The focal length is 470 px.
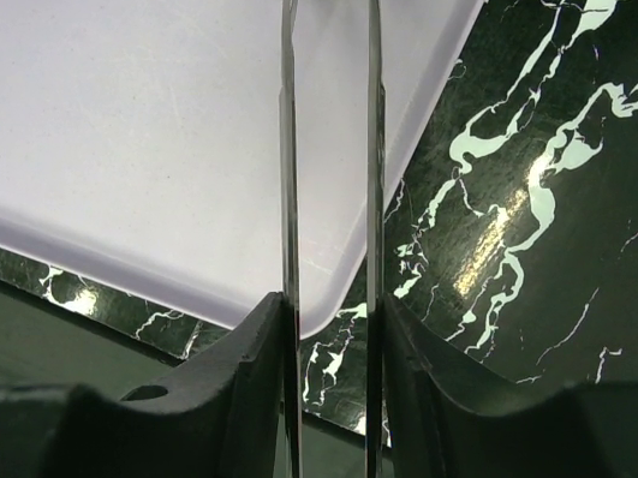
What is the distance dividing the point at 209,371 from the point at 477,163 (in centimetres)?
17.4

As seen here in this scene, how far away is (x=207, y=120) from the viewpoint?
0.715 feet

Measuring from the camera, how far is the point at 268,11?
19.9 centimetres

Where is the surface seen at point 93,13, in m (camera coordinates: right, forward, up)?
(-0.097, 0.204, 0.096)

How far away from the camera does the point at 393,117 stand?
0.211m

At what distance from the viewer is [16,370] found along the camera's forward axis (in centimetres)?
28.2

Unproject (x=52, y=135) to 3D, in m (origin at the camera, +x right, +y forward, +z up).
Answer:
(-0.126, 0.226, 0.049)

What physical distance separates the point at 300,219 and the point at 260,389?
0.485 feet

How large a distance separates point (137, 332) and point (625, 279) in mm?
266

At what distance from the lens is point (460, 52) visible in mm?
201

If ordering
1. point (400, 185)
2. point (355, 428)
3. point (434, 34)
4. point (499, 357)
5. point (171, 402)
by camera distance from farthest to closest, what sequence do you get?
point (355, 428), point (499, 357), point (400, 185), point (434, 34), point (171, 402)

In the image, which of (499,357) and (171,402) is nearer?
(171,402)

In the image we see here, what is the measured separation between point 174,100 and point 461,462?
0.204 m

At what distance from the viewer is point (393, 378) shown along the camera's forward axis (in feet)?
0.336

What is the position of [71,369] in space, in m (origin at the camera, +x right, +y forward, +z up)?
(-0.145, 0.280, -0.077)

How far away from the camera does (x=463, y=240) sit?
0.234 meters

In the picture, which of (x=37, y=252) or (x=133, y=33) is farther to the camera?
(x=37, y=252)

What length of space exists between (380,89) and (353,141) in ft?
0.084

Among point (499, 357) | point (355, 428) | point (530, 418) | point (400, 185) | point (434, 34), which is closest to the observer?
point (530, 418)

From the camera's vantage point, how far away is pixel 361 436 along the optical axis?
11.34 inches

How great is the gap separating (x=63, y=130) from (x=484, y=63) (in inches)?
7.70

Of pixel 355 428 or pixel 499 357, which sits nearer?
pixel 499 357

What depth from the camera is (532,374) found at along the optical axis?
0.262 metres
